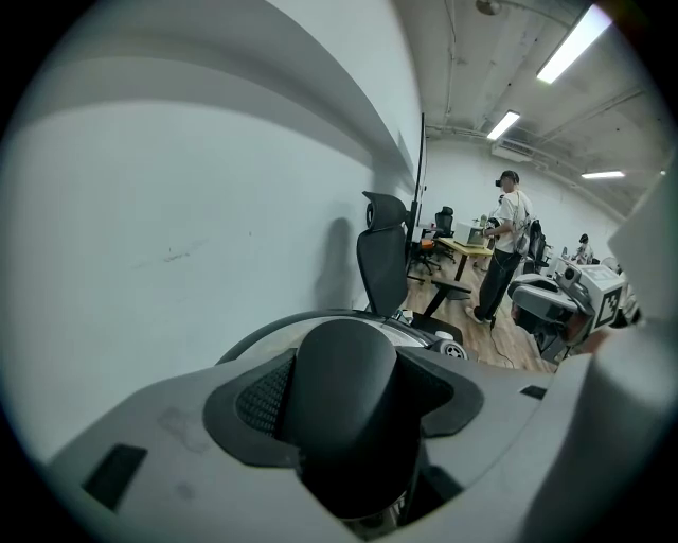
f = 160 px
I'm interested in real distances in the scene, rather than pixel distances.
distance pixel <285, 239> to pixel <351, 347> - 0.426 m
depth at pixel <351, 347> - 0.099 m
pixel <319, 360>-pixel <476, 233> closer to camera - Pixel <319, 360>
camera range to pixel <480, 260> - 2.941 m
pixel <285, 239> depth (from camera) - 0.460 m
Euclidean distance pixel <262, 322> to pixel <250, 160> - 0.435 m
